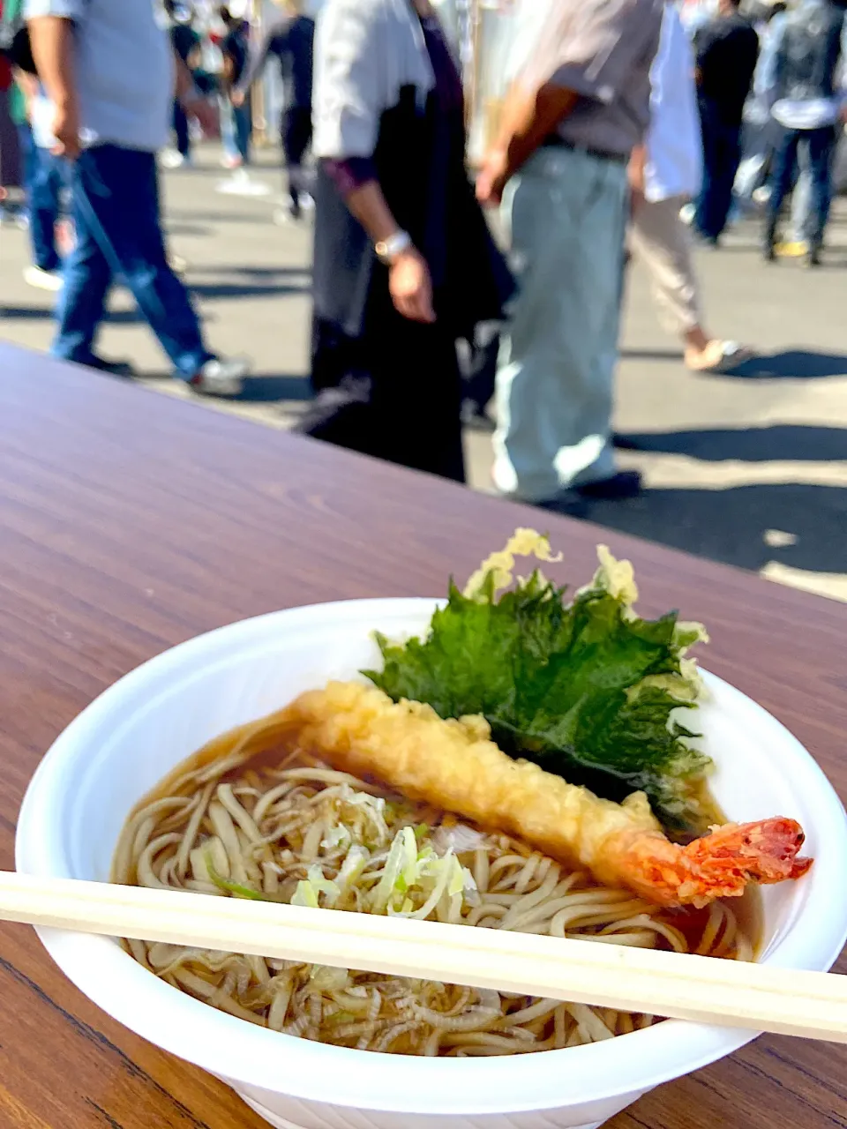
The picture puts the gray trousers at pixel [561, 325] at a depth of 457cm.
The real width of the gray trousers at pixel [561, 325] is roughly 32cm.
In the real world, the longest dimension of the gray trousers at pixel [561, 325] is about 105cm.
